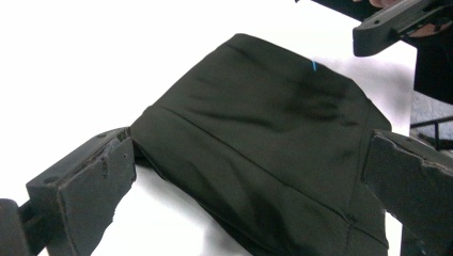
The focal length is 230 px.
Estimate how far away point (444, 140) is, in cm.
99.0
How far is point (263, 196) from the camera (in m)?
0.16
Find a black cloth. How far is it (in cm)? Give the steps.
Location: (252, 134)
Edges: (189, 71), (385, 238)
Size in the image = √((385 − 189)² + (238 − 71)²) = 257 px
True size ≈ 20.7 cm
Distance = focal length × true size / size in the image = 230 × 20.7 / 257 = 18.5 cm
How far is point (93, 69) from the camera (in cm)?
22.2
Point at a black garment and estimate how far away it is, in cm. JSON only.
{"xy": [440, 82], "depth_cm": 86.6}
